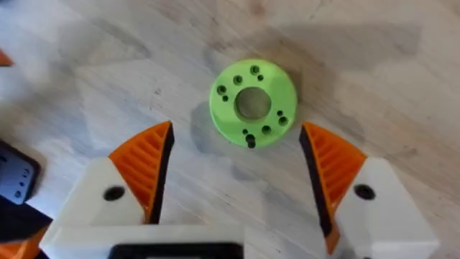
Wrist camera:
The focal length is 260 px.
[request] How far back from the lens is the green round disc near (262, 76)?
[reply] about 10.2 inches
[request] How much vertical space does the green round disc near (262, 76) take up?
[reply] about 0.8 inches
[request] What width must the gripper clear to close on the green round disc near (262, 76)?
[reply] about 3.4 inches
